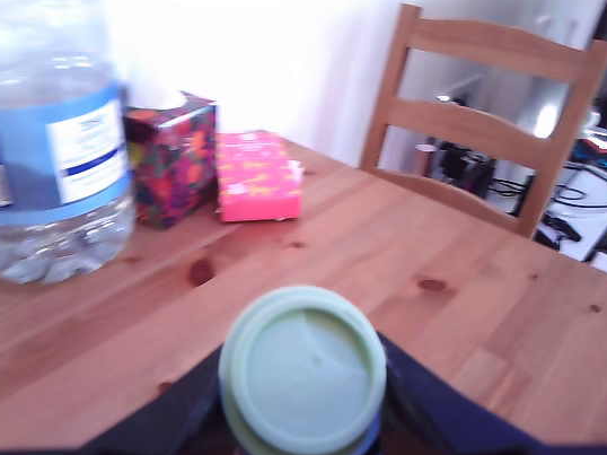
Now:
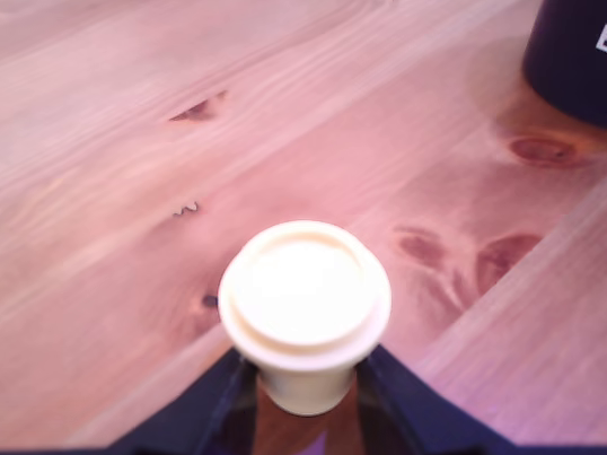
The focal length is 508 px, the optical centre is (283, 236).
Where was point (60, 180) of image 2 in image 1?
out of view
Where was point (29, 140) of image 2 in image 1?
out of view
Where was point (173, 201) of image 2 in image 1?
out of view
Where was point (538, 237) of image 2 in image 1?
out of view
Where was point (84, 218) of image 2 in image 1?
out of view
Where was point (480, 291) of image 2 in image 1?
out of view
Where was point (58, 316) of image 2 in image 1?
out of view
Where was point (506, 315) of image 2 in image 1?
out of view
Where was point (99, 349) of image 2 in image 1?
out of view
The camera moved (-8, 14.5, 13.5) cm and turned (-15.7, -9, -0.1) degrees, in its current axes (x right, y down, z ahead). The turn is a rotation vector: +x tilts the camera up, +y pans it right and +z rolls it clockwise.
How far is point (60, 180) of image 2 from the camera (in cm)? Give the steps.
In image 1: out of view, so can't triangulate
Estimated depth ~ 19.5 cm
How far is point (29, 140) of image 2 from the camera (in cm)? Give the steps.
In image 1: out of view, so can't triangulate
Estimated depth ~ 21.0 cm
